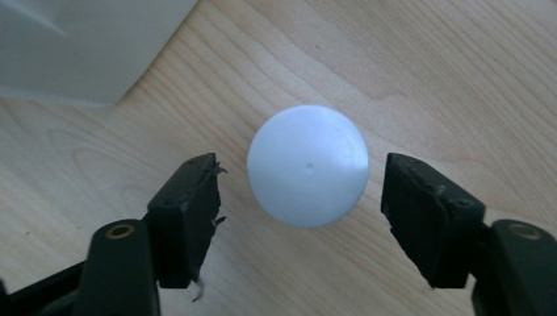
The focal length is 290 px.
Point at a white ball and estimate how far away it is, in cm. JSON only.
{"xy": [308, 169], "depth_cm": 9.0}
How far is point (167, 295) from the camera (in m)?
0.144
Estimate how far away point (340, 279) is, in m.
0.149
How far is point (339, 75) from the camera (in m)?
0.140
